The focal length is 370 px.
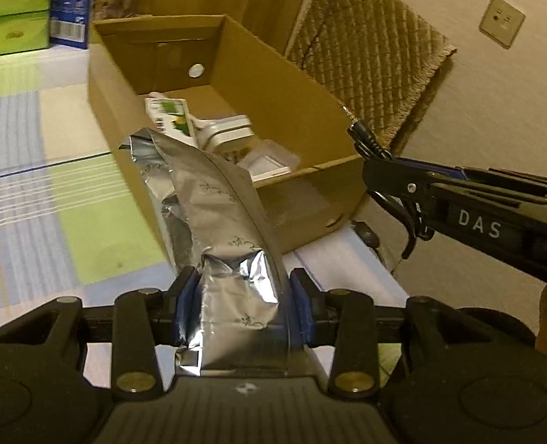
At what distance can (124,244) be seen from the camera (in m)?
0.354

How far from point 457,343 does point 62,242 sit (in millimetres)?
354

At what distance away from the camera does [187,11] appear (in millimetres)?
791

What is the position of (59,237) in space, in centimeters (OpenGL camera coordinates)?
(-21.3, -2.0, -33.2)

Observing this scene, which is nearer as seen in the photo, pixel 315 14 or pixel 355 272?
pixel 355 272

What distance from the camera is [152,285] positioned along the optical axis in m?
0.334

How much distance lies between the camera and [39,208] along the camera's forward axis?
344 millimetres

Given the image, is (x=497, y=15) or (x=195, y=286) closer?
(x=195, y=286)

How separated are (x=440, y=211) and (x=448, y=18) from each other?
0.764 metres

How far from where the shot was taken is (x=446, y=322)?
3.40 inches

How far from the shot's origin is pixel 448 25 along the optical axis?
0.690m

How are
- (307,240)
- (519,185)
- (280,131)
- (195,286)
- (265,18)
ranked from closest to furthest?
(195,286) < (519,185) < (307,240) < (280,131) < (265,18)

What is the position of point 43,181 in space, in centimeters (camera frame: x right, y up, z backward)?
(-26.2, 4.1, -36.8)

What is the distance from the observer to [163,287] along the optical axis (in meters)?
0.337

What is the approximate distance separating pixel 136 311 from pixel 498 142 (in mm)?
833

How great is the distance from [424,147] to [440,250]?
270 millimetres

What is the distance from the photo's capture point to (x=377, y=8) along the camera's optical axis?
758 millimetres
